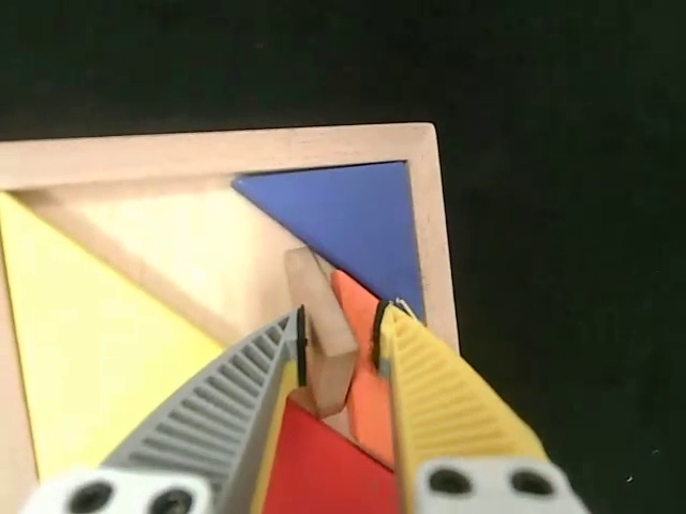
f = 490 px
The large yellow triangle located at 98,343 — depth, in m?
I'd estimate 0.119 meters.
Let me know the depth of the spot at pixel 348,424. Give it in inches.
About 5.6 inches.
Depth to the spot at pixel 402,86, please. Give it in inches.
I'd estimate 5.9 inches.
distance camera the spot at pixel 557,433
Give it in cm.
The camera is 17.3 centimeters from the spot at pixel 557,433.
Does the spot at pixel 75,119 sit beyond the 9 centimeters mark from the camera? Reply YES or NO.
YES.
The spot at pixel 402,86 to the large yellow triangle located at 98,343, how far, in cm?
11.2 centimeters or so.
